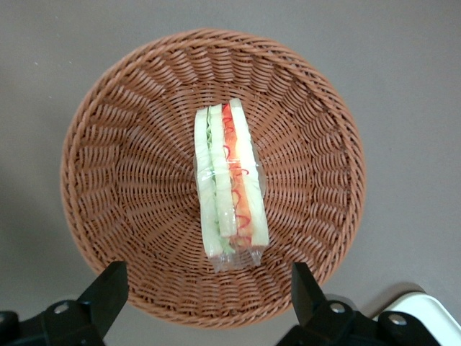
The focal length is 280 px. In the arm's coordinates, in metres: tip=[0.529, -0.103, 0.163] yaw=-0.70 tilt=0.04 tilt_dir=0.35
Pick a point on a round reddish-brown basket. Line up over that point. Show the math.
Round reddish-brown basket: at (130, 143)
Where the gripper would land: (214, 237)
Error right in the picture ~ -0.094 m
Error up in the picture ~ 0.070 m
Picture right, in the arm's axes = (cos(yaw), sin(yaw)) = (cos(-0.70), sin(-0.70)) = (0.765, -0.644)
Picture up, in the arm's axes = (-sin(yaw), cos(yaw)) = (0.644, 0.765)
Move = error right * picture right + error up * picture up = -0.094 * (0.765, -0.644) + 0.070 * (0.644, 0.765) = (-0.027, 0.114) m
Goal = tip + move = (0.529, -0.103) + (-0.027, 0.114) = (0.502, 0.011) m
Distance to move = sqrt((-0.027)**2 + 0.114**2) = 0.117 m
Lined up to begin with (within 0.02 m)? 0.117 >= 0.02, so no
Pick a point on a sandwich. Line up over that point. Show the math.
Sandwich: at (228, 183)
Where the gripper would land: (214, 237)
Error right in the picture ~ 0.011 m
Error up in the picture ~ 0.039 m
Picture right, in the arm's axes = (cos(yaw), sin(yaw)) = (cos(-0.70), sin(-0.70)) = (0.765, -0.644)
Picture up, in the arm's axes = (-sin(yaw), cos(yaw)) = (0.644, 0.765)
Move = error right * picture right + error up * picture up = 0.011 * (0.765, -0.644) + 0.039 * (0.644, 0.765) = (0.034, 0.023) m
Goal = tip + move = (0.529, -0.103) + (0.034, 0.023) = (0.563, -0.080) m
Distance to move = sqrt(0.034**2 + 0.023**2) = 0.041 m
Lined up to begin with (within 0.02 m)? 0.041 >= 0.02, so no
